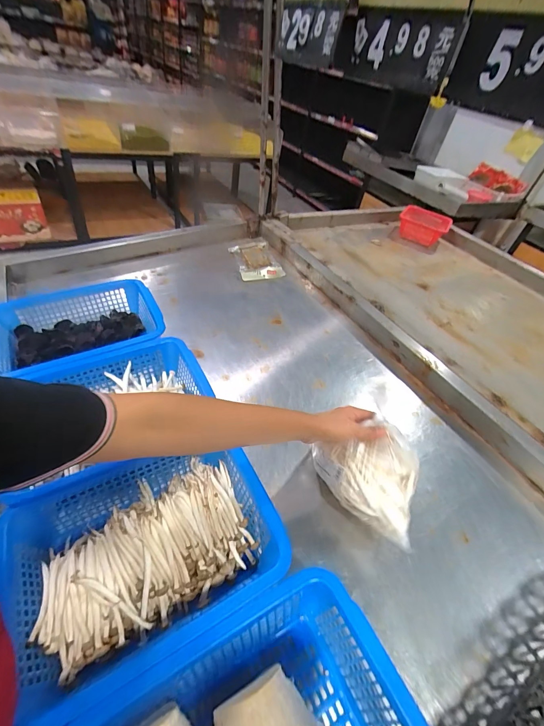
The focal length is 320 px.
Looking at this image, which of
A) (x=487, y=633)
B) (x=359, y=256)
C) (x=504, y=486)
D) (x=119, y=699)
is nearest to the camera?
(x=119, y=699)

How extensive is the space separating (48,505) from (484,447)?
71.2 centimetres

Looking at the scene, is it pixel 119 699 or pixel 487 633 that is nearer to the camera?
pixel 119 699

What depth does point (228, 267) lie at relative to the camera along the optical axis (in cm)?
94.3

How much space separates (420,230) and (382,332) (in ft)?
2.501

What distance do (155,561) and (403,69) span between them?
2.659 ft

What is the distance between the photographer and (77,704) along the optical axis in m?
0.279

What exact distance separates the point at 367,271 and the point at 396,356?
41.4 centimetres

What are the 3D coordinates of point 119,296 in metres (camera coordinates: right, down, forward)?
(-0.349, -0.152, 0.725)

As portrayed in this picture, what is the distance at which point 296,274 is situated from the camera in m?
0.964

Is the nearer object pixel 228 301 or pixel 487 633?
pixel 487 633

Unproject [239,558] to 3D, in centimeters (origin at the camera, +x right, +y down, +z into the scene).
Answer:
(-4.2, 25.4, 41.4)

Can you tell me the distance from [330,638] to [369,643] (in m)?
0.063

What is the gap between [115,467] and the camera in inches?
16.84

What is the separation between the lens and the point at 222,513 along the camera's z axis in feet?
1.448

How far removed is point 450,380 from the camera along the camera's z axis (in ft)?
2.153

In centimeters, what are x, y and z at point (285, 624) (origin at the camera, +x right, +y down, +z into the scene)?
(1.7, 31.7, 38.8)

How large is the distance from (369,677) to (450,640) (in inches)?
6.00

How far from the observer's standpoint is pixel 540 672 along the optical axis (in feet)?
1.285

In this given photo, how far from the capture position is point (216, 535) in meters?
0.420

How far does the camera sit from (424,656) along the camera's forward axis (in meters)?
0.394

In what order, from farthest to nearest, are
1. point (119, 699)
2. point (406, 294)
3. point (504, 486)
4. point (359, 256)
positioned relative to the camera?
1. point (359, 256)
2. point (406, 294)
3. point (504, 486)
4. point (119, 699)

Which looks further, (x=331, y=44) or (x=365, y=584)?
(x=331, y=44)
